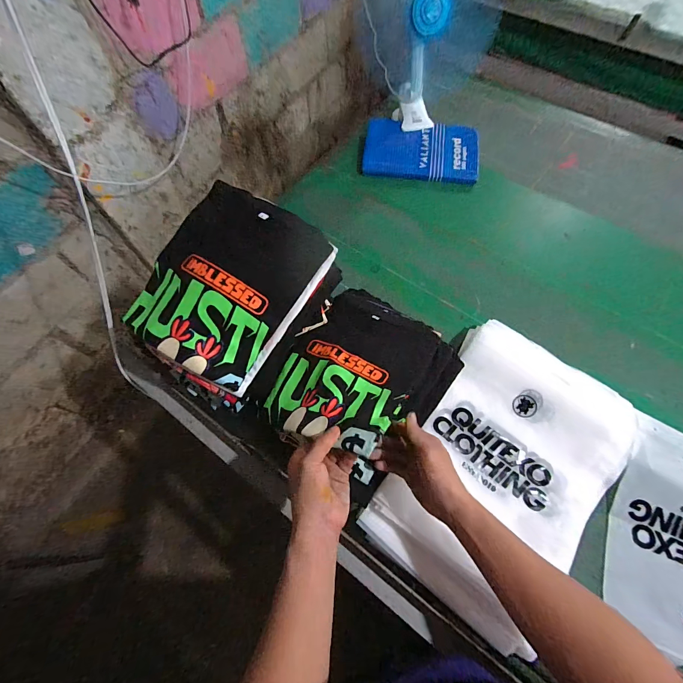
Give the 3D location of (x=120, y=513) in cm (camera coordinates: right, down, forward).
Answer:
(-92.6, 72.2, 140.6)

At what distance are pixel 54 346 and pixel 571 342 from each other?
155.8 centimetres

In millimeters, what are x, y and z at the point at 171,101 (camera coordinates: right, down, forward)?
(-611, -863, 1208)

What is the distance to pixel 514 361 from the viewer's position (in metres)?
0.572

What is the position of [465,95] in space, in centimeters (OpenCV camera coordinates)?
(37.2, -73.7, 100.5)

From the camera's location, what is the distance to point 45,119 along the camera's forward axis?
2.830 ft

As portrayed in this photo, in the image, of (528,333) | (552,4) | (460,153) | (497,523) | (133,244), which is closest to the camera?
(497,523)

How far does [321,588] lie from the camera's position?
1.185 ft

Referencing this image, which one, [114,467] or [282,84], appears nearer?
[114,467]

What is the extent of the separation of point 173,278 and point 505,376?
21.93 inches

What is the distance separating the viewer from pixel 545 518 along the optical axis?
497 millimetres

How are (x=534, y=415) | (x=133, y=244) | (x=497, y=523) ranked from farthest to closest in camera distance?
1. (x=133, y=244)
2. (x=534, y=415)
3. (x=497, y=523)

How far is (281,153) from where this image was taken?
73.54 inches

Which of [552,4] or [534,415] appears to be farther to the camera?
[552,4]

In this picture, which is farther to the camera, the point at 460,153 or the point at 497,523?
the point at 460,153

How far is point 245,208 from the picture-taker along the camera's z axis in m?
0.497

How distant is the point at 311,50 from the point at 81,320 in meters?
1.704

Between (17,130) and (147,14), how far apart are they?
21.49 inches

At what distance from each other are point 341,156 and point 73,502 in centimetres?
165.0

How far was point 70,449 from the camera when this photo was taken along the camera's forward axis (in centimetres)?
142.0

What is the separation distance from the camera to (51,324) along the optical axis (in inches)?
45.47

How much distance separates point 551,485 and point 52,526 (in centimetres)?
172.3

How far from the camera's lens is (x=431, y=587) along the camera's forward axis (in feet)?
1.596
